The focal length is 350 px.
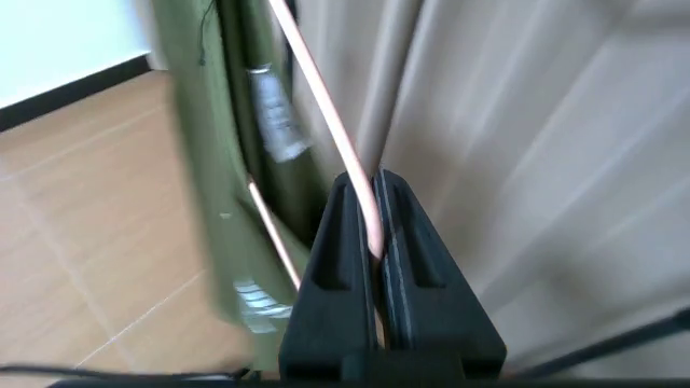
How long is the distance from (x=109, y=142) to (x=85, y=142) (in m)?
0.096

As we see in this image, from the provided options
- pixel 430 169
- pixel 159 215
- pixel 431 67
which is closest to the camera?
pixel 431 67

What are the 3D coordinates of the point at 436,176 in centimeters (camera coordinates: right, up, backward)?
(24.2, 4.9, -90.7)

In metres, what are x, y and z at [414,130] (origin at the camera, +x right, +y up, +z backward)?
(0.167, 0.148, -0.812)

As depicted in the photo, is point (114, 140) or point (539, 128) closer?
point (539, 128)

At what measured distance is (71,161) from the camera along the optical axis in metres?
1.374

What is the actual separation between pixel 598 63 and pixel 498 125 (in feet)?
0.727

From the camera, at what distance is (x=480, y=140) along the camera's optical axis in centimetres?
76.1

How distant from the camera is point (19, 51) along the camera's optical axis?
1411mm

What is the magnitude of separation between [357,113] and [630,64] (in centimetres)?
52.6

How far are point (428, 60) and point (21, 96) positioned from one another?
5.642 feet

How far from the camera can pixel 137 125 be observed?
148.9cm

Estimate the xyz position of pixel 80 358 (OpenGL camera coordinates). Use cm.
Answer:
(-74.9, -46.8, -99.0)

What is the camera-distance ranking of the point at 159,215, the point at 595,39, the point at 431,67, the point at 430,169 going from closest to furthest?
the point at 595,39 → the point at 431,67 → the point at 430,169 → the point at 159,215

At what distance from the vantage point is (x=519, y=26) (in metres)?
0.572

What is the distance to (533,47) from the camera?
0.577 metres

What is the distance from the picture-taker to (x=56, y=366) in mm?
975

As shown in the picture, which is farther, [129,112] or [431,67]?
[129,112]

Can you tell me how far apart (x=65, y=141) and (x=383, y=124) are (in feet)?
4.442

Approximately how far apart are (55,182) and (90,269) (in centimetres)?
42.5

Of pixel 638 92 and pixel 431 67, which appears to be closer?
pixel 638 92

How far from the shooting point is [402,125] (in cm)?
85.8

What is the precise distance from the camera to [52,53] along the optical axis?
149.5 centimetres
